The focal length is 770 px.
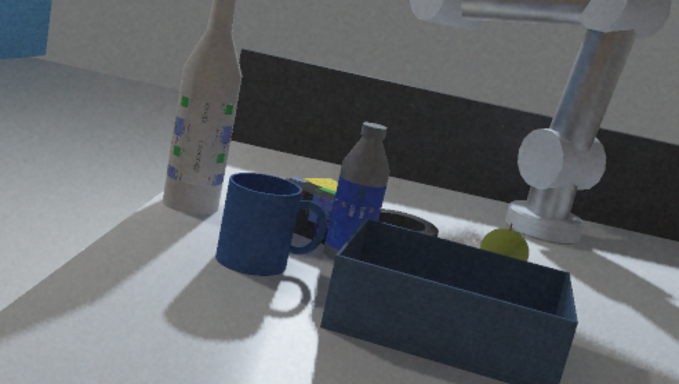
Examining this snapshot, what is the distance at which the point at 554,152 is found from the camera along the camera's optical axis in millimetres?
1216

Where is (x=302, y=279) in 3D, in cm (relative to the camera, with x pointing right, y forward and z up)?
(-4.2, 87.7, -9.9)

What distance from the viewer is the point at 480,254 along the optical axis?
2.830 feet

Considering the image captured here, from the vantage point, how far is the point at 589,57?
3.876ft

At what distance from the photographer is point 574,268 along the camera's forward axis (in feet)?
3.720

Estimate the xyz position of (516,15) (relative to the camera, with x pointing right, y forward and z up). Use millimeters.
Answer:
(287, 1235, 284)

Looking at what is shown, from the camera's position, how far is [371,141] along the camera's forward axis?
3.056ft

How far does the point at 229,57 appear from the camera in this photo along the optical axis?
982mm

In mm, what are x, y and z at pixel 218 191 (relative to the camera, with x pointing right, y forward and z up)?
(-162, 1033, 1)

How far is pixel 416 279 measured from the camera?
73.2 centimetres

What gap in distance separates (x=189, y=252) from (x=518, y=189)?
0.757 meters

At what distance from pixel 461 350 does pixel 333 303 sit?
131mm

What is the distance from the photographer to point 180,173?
1005 millimetres

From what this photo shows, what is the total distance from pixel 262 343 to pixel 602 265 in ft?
2.187

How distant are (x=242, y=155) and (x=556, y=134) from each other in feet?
1.791

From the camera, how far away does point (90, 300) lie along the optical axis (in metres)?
0.722

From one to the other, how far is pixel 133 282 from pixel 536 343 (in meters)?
0.398
